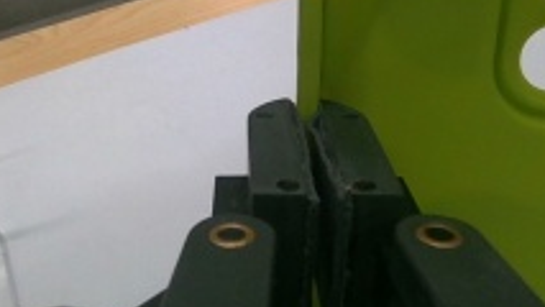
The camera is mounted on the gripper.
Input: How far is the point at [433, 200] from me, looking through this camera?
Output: It's about 4.0 in away.
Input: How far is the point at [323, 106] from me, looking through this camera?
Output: It's about 3.6 in away.
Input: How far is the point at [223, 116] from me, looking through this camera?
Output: It's about 13.8 in away.
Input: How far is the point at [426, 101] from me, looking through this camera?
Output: It's about 3.8 in away.
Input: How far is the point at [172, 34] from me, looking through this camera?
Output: It's about 16.3 in away.
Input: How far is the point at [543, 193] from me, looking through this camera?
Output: It's about 4.0 in away.
